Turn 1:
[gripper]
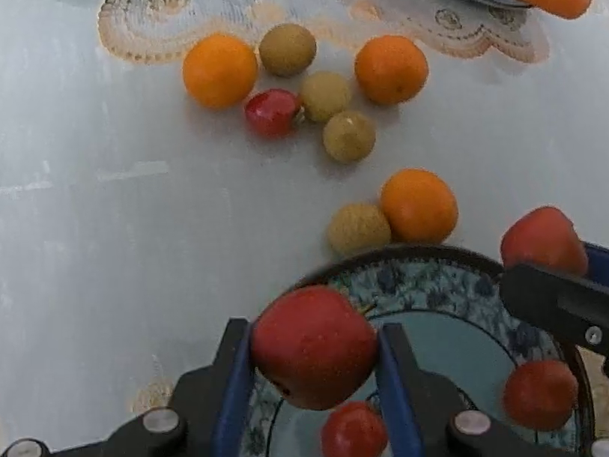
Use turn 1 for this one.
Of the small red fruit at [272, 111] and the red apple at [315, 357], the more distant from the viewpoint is the small red fruit.
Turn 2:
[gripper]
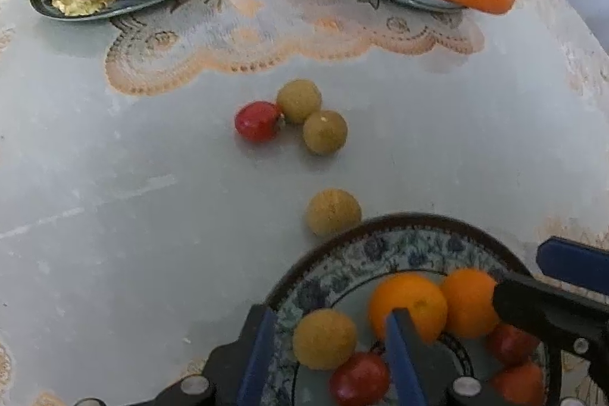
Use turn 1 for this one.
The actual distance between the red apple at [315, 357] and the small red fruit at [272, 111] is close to 0.122 m.
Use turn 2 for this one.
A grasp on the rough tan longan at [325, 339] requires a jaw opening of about 0.027 m.
